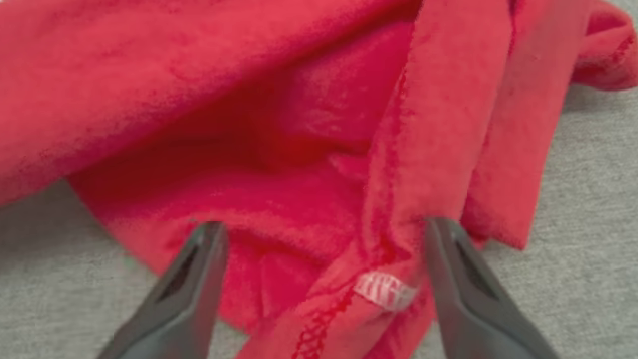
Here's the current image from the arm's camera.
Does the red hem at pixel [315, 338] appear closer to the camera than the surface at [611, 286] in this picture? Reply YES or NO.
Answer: YES
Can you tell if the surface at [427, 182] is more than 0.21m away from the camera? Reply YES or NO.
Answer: NO
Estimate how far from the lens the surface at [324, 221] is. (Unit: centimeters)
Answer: The camera is 12.5cm from the surface at [324, 221].
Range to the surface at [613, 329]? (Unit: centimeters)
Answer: The depth is 11.9cm.
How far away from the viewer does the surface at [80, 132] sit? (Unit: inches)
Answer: It's 4.4in away.
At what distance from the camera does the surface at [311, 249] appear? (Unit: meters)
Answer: I'd say 0.122m.
